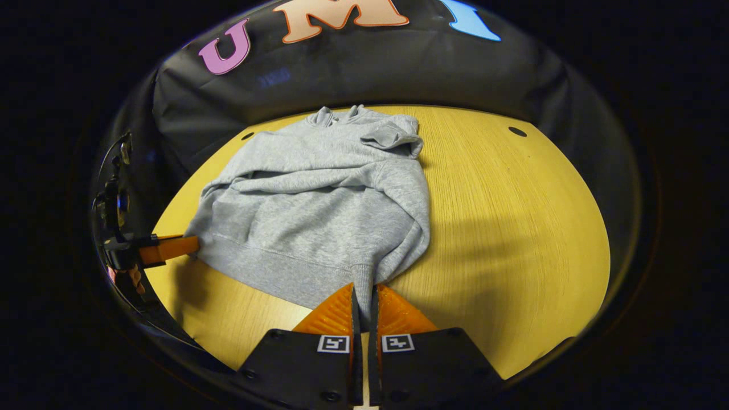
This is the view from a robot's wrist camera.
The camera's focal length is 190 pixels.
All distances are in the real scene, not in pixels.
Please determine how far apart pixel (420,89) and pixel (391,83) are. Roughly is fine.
0.09 metres.
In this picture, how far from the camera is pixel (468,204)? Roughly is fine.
0.20 metres.
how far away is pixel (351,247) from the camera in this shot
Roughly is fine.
0.16 metres.
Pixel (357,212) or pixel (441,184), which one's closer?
Pixel (357,212).
